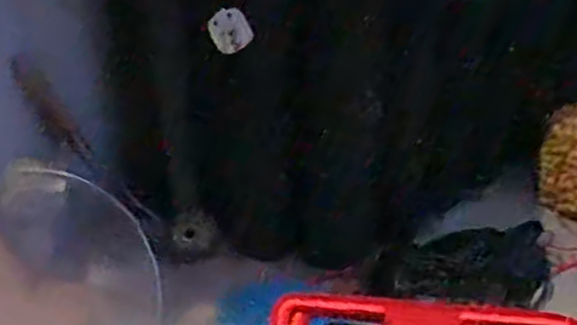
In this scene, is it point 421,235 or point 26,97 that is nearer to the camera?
point 26,97

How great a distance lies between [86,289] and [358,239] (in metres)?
0.423

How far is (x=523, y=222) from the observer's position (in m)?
1.155

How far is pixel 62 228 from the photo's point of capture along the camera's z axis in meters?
1.065

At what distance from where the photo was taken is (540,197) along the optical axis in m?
1.185

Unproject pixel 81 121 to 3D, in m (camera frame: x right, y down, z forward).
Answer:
(-0.302, -0.059, 1.024)

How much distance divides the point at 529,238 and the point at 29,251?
758 mm

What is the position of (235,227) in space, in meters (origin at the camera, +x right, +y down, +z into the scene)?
(-0.082, 0.099, 1.101)

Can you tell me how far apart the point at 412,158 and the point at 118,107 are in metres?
0.454

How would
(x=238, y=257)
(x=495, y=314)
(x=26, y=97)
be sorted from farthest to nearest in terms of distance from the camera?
(x=238, y=257) > (x=26, y=97) > (x=495, y=314)

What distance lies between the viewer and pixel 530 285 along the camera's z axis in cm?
115.3

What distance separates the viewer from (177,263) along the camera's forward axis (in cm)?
111.6

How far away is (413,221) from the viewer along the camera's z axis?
112.2cm

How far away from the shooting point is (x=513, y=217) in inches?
45.47

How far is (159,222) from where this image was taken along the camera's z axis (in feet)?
3.609

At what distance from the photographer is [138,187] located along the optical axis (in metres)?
1.083

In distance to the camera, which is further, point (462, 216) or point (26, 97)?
point (462, 216)

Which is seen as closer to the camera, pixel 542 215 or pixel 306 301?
pixel 306 301

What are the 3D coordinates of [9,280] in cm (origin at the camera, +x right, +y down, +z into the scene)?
(-41.7, 17.8, 104.0)

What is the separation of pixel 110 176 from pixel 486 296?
59.4 centimetres

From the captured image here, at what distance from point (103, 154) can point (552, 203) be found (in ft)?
2.278

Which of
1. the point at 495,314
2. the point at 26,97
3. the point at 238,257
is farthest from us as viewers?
the point at 238,257

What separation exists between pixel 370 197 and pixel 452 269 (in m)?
0.161
